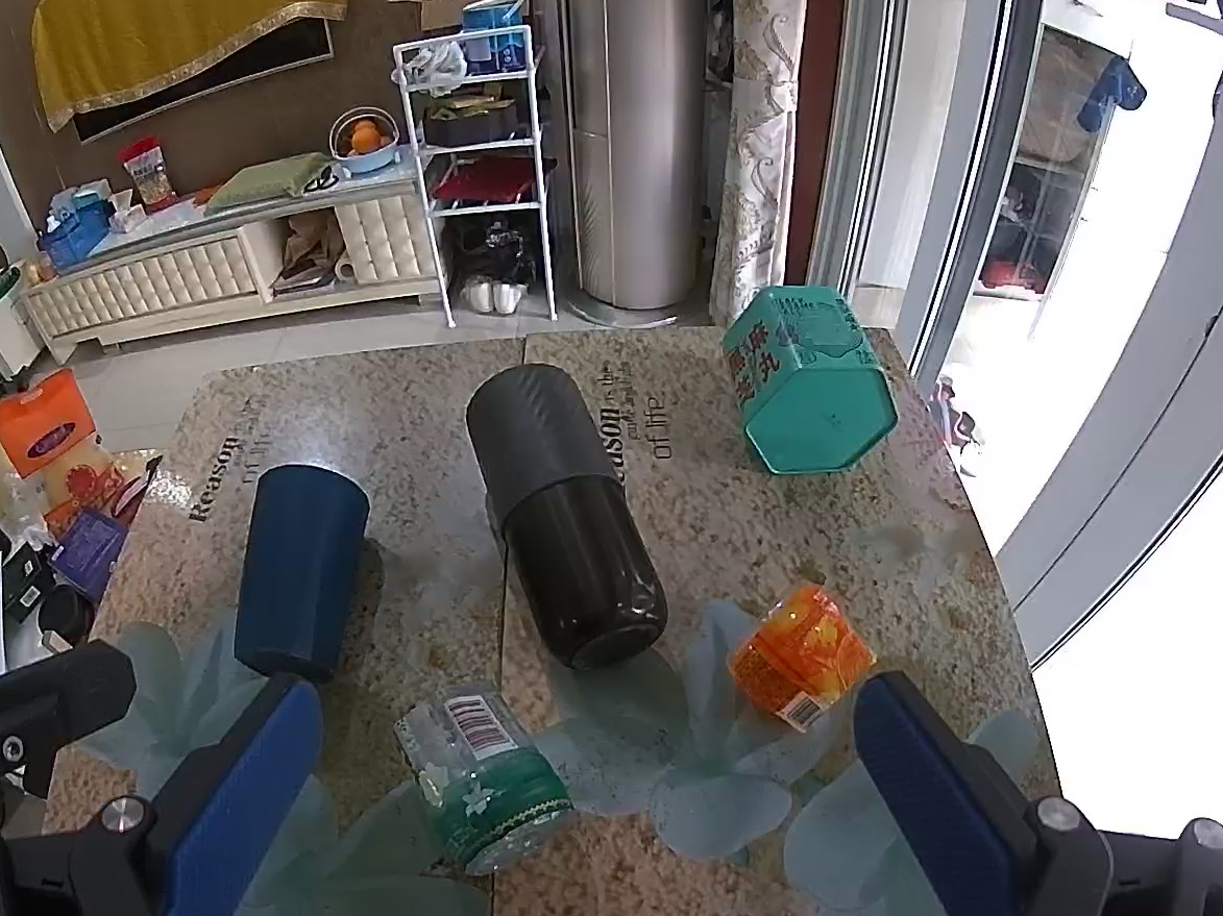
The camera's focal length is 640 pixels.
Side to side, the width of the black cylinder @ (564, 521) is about 0.07 m.
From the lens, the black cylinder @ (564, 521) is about 0.33 m away.
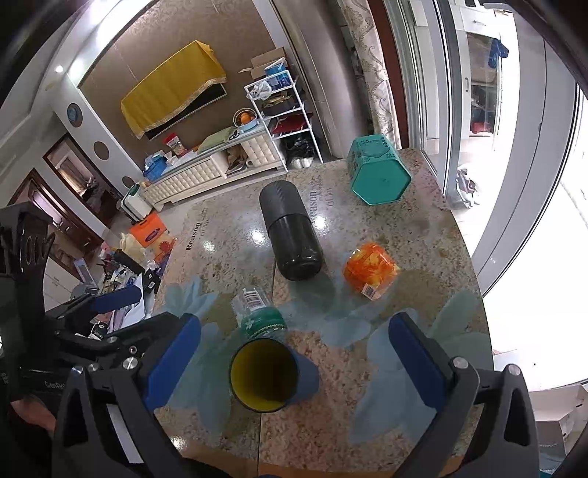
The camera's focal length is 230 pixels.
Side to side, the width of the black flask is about 0.07 m.
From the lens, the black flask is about 0.33 m away.
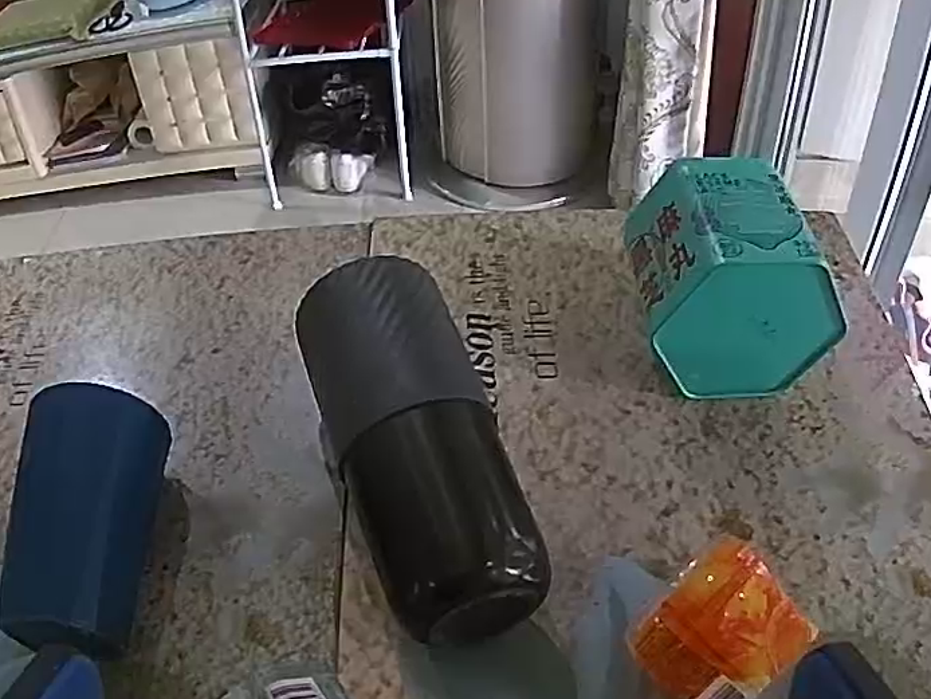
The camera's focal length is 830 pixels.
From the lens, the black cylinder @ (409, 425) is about 0.34 m away.
